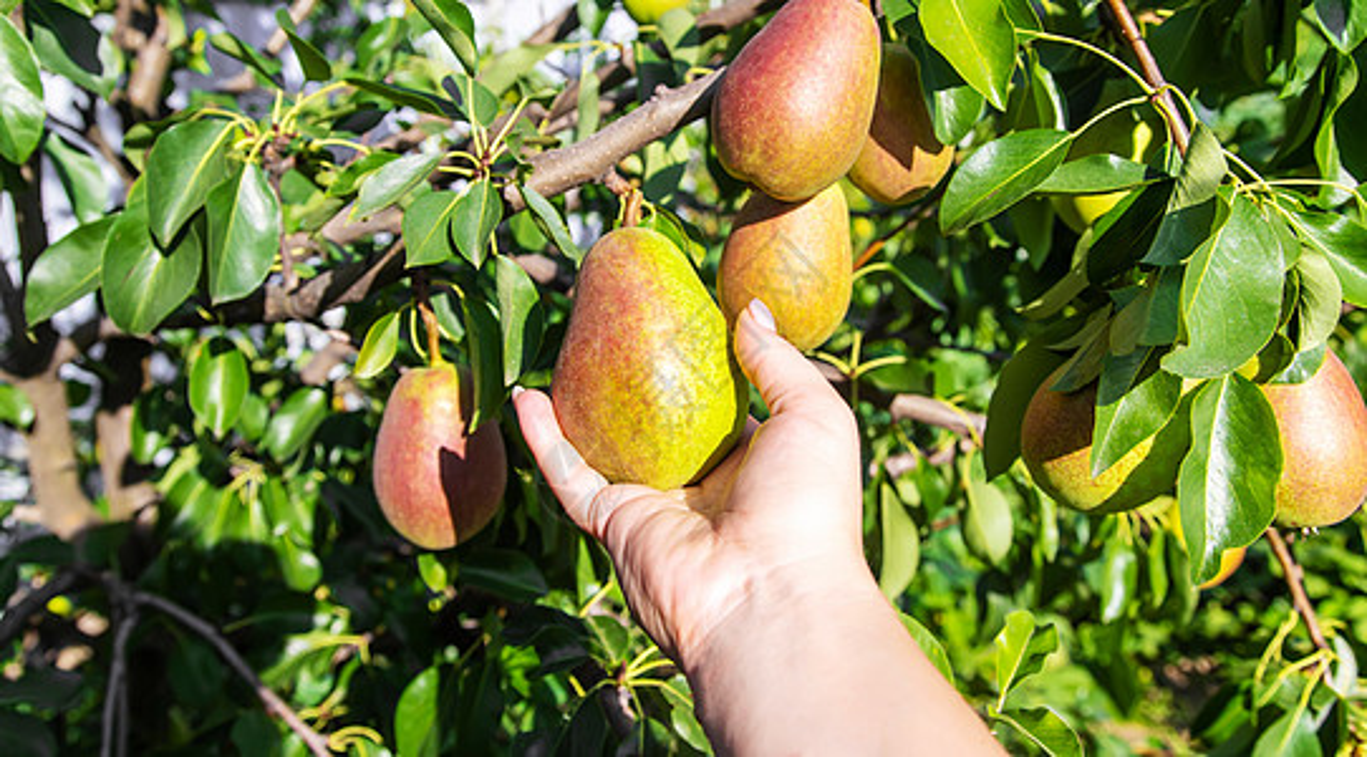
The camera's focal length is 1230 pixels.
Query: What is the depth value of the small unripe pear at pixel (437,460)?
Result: 54.1 centimetres.
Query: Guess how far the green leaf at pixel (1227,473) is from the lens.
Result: Looks like 39.5 centimetres.
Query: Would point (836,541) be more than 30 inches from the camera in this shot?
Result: no
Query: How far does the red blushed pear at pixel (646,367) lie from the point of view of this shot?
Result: Approximately 43.0 centimetres.
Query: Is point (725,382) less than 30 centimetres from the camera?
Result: no
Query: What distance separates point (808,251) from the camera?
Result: It's roughly 47.4 centimetres from the lens.
